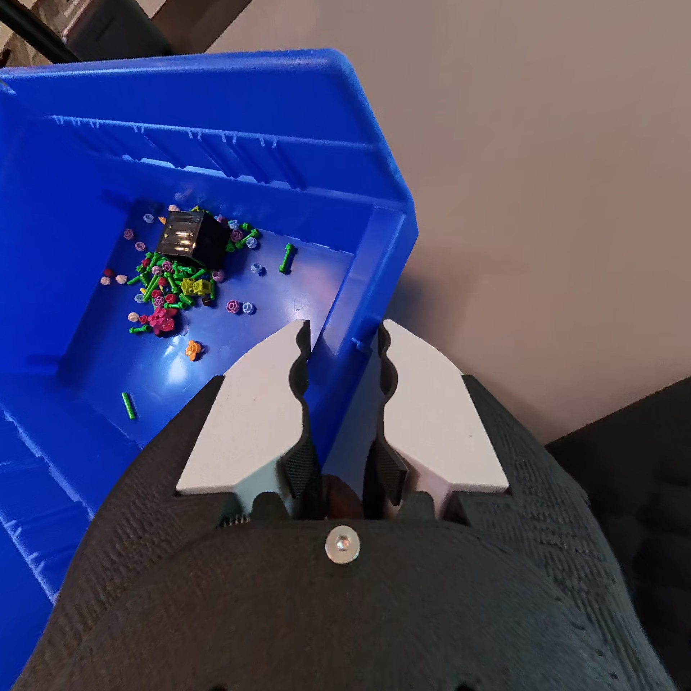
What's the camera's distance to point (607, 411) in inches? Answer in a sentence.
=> Point (607, 411) is at a depth of 5 in.
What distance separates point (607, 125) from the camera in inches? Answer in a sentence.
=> From the viewpoint of this photo, point (607, 125) is 6 in away.
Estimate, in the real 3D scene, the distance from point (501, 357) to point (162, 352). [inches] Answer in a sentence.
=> The distance of point (501, 357) from point (162, 352) is about 9 in.
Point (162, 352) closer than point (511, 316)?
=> No.
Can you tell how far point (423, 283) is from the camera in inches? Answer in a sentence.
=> The depth of point (423, 283) is 6 in.
